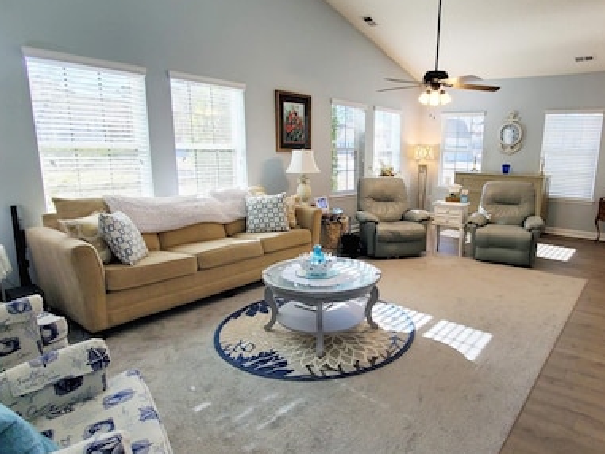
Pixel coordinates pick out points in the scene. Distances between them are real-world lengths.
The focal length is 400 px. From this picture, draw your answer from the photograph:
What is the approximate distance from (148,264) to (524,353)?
2888mm

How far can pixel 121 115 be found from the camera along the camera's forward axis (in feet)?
13.1

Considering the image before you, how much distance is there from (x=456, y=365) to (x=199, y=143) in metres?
3.41

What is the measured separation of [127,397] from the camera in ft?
5.66

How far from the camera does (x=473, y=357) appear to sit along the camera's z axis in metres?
2.57

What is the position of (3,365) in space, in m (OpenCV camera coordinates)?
(-1.38, 0.67, 2.22)

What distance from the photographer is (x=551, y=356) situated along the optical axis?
2.52 metres

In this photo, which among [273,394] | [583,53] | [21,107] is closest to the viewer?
[273,394]

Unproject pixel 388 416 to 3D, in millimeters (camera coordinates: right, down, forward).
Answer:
(471, 1007, 2073)

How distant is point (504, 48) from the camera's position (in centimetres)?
535

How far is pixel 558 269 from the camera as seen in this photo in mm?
4379

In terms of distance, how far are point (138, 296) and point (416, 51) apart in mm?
5178

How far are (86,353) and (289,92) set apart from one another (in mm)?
4049

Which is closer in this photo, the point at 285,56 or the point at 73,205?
the point at 73,205

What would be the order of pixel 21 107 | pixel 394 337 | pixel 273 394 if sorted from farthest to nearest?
pixel 21 107 > pixel 394 337 > pixel 273 394

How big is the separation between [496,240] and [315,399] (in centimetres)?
333

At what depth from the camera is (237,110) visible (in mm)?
4766

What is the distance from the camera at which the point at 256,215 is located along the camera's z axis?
4.43 m

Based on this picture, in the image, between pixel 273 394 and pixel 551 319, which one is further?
pixel 551 319

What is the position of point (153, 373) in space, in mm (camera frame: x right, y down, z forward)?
(-881, 915, 2705)

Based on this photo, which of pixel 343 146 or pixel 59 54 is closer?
pixel 59 54

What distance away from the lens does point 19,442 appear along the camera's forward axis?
1.25 metres

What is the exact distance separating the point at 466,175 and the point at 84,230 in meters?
5.55
